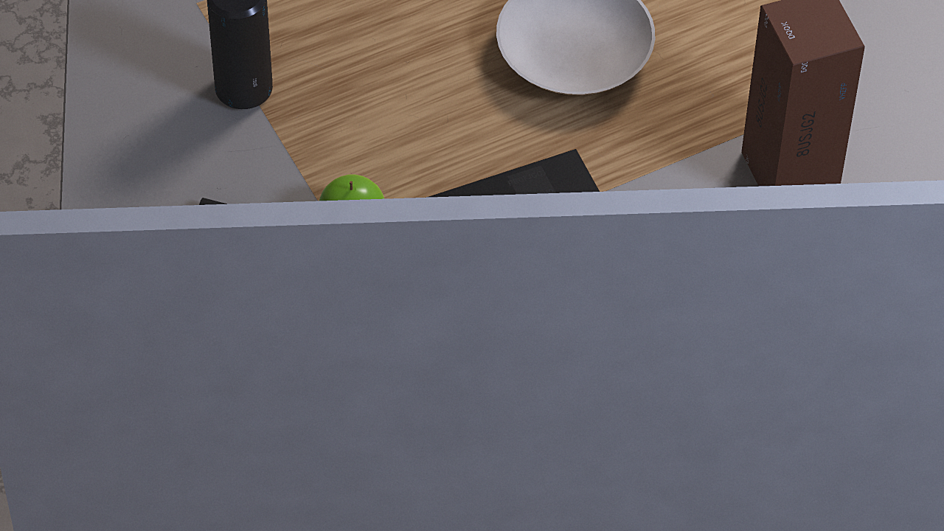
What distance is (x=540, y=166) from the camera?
7.905ft

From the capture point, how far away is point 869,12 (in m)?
2.87

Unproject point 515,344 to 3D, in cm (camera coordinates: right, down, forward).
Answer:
(3.2, 5.7, 220.0)

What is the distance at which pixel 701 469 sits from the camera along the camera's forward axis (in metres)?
2.35

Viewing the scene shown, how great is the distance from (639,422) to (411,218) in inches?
12.28

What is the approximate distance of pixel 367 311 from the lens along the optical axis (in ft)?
7.08

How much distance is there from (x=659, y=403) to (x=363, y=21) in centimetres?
71.2

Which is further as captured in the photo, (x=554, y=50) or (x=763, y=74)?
(x=554, y=50)

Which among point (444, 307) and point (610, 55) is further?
point (610, 55)

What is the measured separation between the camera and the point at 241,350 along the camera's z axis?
218.9 cm

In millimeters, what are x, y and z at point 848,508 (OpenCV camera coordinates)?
(297, 192, 2407)

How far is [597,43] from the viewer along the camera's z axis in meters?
2.84

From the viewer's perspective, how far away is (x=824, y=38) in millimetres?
2580

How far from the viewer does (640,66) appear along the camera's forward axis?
2787mm

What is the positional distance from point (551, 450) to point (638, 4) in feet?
2.13

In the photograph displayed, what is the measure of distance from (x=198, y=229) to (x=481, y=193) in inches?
14.84

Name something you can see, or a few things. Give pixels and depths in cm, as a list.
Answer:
- can [240, 51]: 272.0 cm

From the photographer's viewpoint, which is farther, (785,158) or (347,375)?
(785,158)
